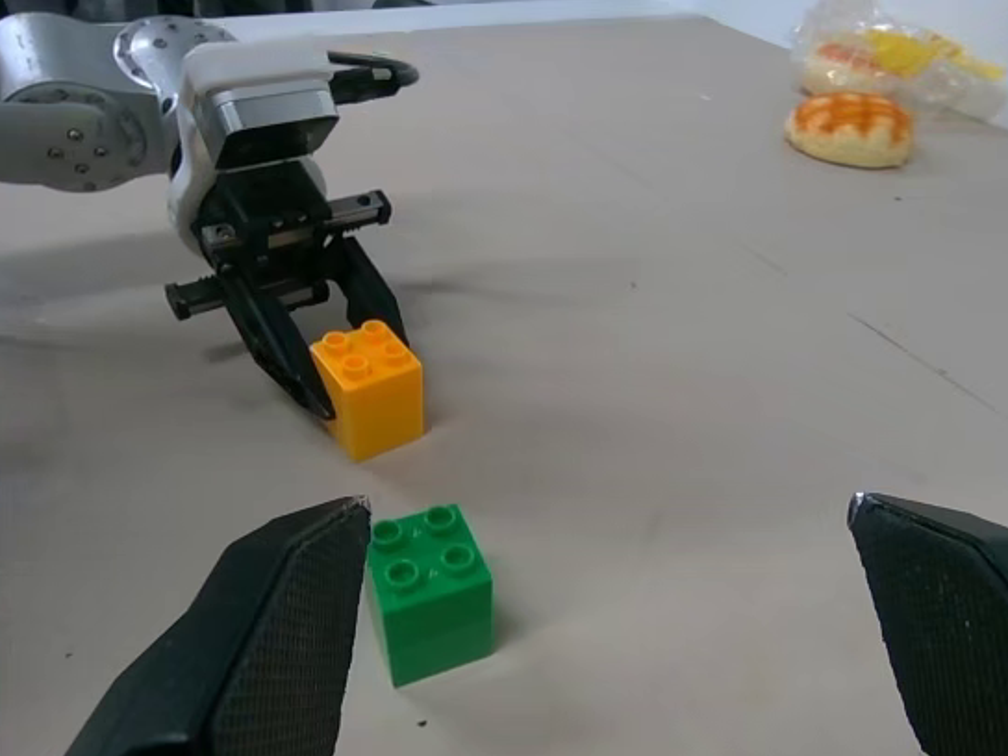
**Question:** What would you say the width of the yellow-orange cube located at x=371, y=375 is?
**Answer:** 3.2 centimetres

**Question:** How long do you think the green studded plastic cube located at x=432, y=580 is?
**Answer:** 4.4 centimetres

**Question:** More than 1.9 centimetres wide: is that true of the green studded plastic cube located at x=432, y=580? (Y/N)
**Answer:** Y

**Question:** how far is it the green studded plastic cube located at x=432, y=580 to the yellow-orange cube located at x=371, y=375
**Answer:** 9.2 centimetres

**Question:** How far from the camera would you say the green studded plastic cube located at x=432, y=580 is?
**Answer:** 19.0 centimetres

